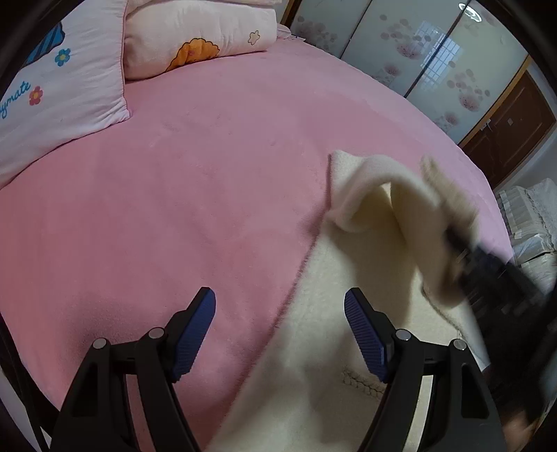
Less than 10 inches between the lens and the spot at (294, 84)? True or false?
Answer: false
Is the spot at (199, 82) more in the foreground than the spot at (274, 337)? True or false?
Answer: false
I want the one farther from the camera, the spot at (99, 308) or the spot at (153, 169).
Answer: the spot at (153, 169)
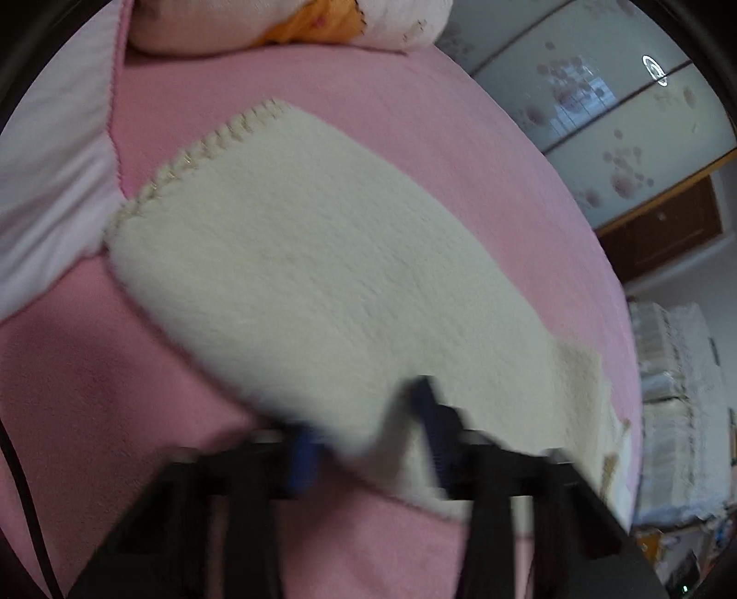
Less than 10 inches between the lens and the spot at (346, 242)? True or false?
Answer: true
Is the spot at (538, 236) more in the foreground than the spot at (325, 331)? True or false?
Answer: false
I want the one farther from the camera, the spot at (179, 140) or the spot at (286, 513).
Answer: the spot at (179, 140)
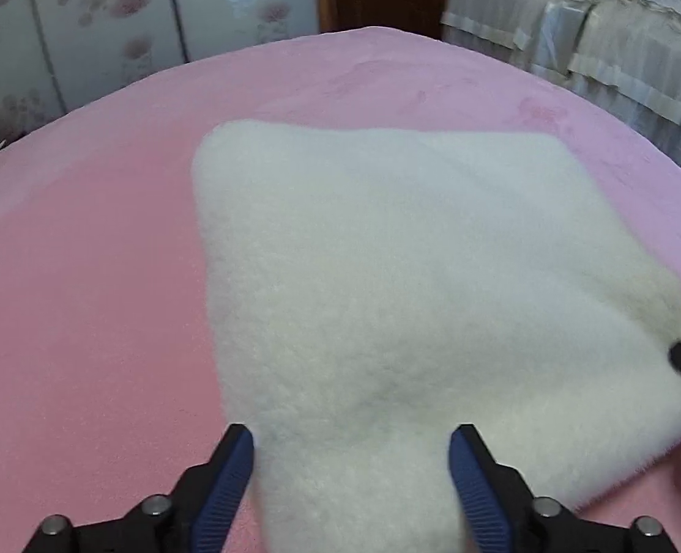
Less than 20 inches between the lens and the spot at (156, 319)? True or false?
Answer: true
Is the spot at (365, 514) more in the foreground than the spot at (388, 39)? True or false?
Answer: true
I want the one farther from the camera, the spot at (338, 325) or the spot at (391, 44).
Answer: the spot at (391, 44)
